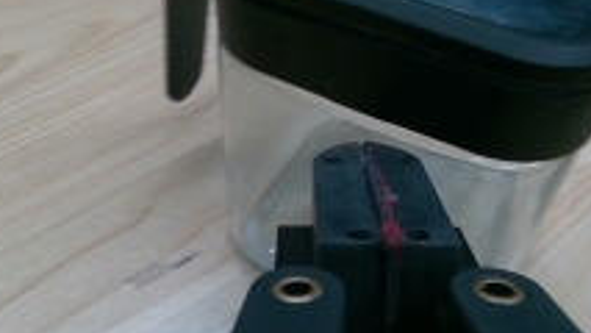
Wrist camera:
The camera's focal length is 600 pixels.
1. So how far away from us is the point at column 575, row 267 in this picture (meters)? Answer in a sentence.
Along the camera's viewing axis, the point at column 575, row 267 is 0.164m out.
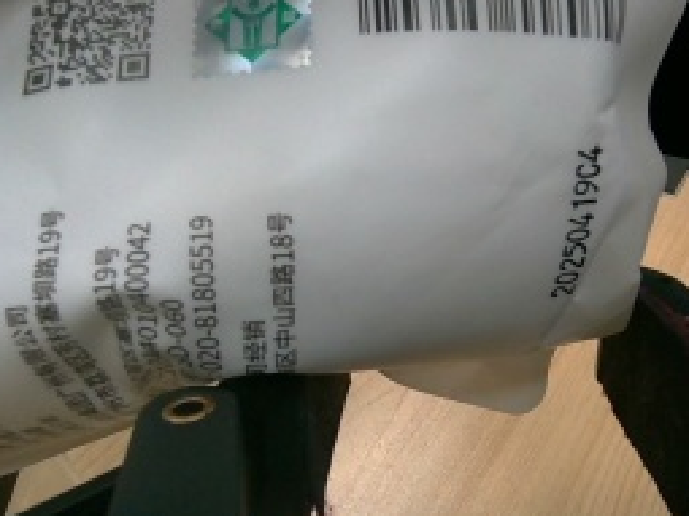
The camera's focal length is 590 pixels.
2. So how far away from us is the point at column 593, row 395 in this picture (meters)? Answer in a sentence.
Along the camera's viewing axis, the point at column 593, row 395 is 0.197m out.
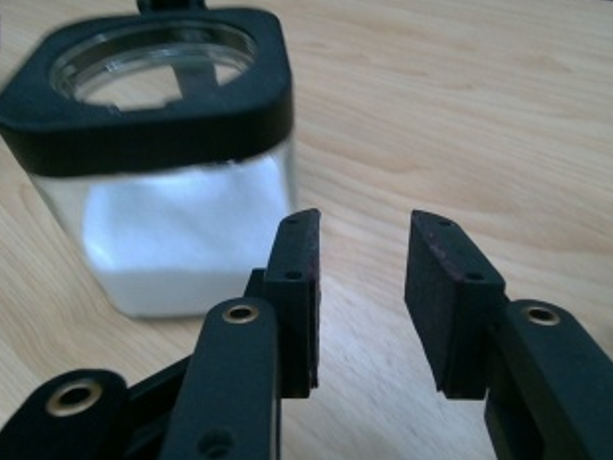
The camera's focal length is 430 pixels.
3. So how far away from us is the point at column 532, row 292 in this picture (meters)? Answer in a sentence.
Along the camera's viewing axis, the point at column 532, row 292 is 0.157m out.
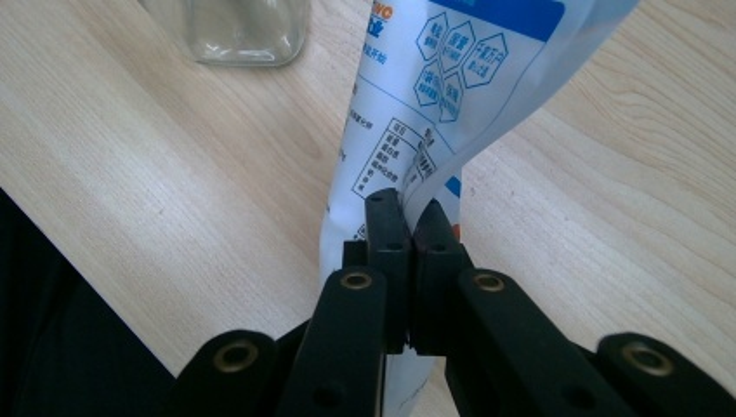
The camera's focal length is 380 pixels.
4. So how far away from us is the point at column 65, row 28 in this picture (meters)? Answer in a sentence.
Along the camera's viewing axis, the point at column 65, row 28 is 0.218m out.
